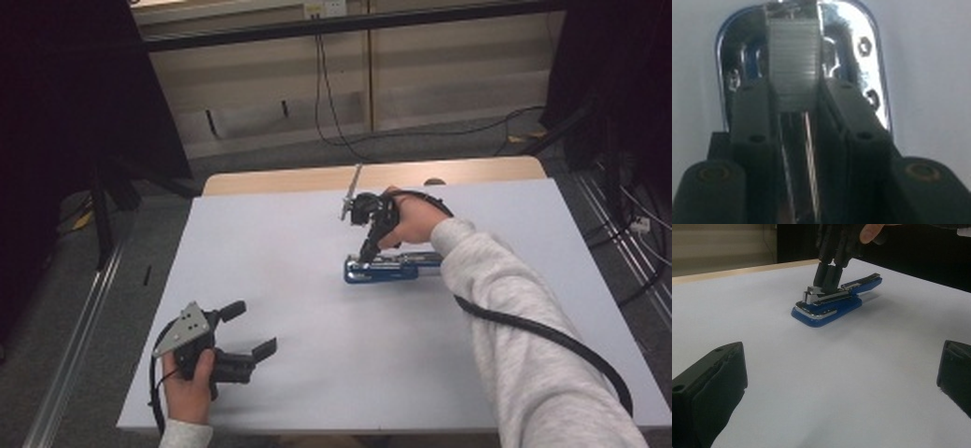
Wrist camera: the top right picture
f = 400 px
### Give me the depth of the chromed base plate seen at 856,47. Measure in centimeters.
13.0

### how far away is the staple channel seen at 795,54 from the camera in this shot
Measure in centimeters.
9.3

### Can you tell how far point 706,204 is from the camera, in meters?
0.061

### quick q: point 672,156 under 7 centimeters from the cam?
Nope

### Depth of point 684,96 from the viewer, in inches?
5.7

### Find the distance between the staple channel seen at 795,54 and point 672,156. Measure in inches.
3.0

